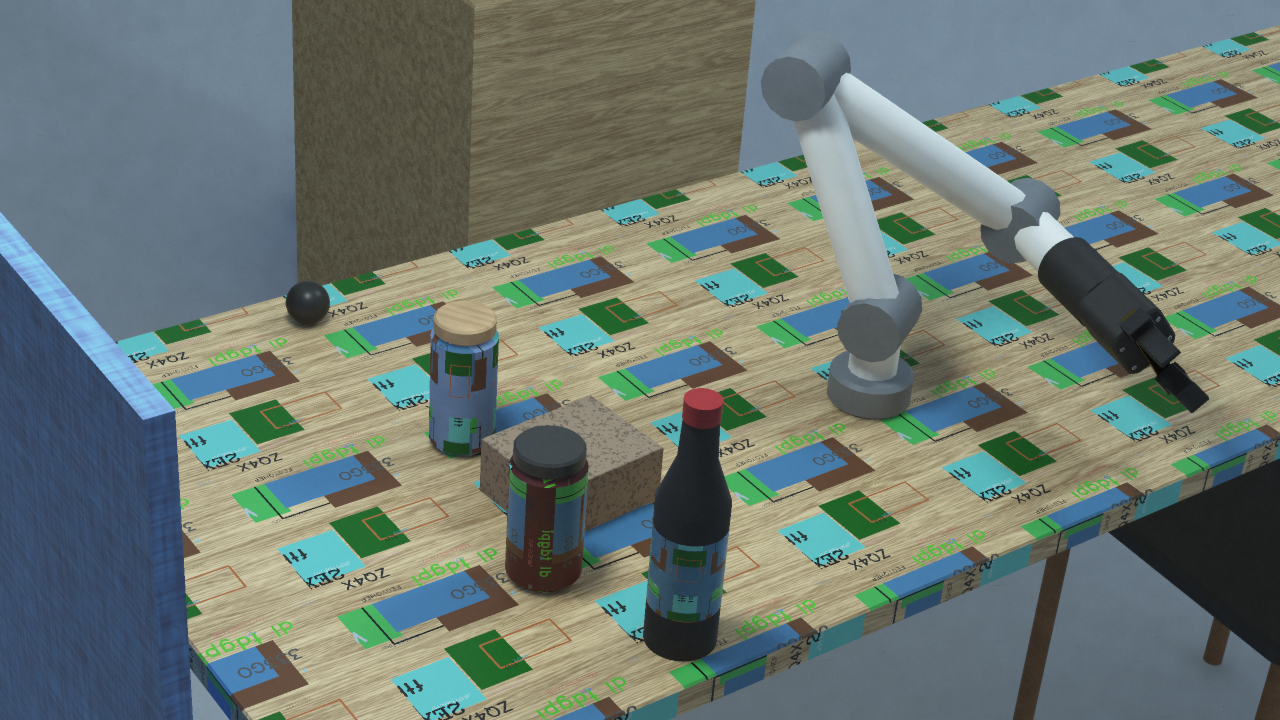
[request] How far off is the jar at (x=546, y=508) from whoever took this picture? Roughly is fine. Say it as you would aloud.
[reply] One hundred seventy-two centimetres
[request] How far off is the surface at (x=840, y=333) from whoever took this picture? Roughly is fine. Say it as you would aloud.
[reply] Two hundred centimetres
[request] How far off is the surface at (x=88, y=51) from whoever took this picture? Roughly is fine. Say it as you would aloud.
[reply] Four hundred seventy-six centimetres
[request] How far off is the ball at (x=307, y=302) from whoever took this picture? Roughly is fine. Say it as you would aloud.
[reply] Two hundred eight centimetres
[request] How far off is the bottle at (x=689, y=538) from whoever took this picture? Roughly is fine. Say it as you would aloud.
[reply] One hundred sixty-five centimetres
